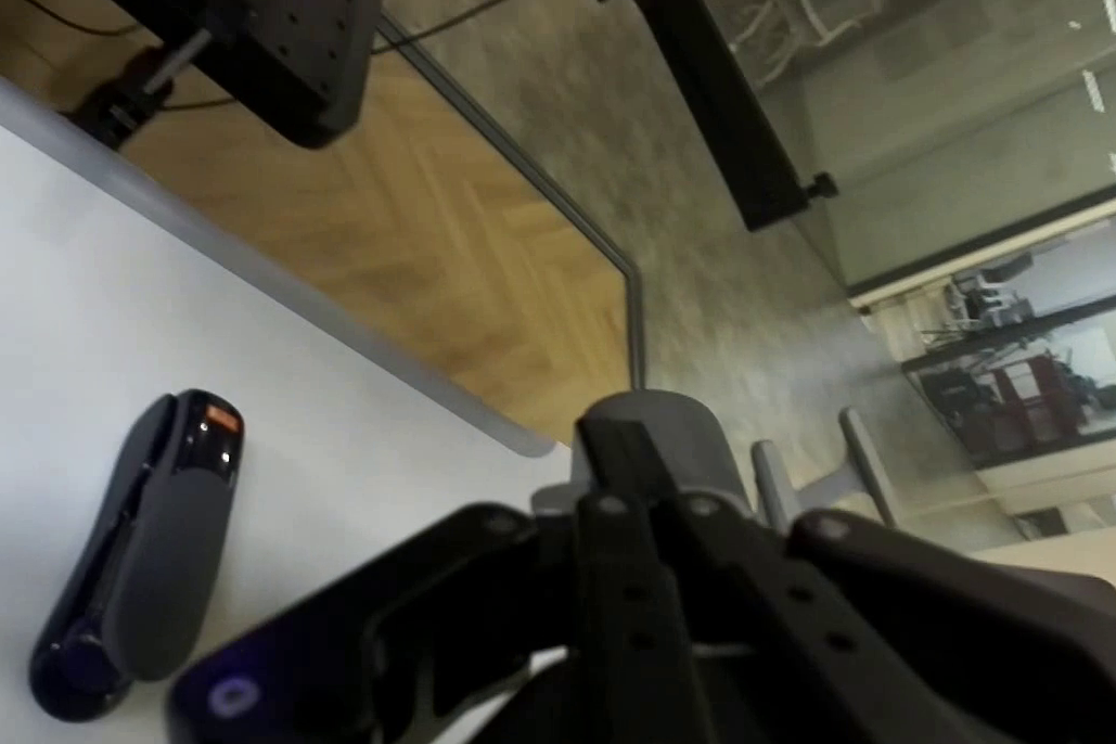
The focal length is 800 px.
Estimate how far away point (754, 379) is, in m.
3.156
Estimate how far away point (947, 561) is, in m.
0.113
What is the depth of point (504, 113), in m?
2.305
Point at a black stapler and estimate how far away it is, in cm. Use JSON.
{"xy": [122, 628], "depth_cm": 27.0}
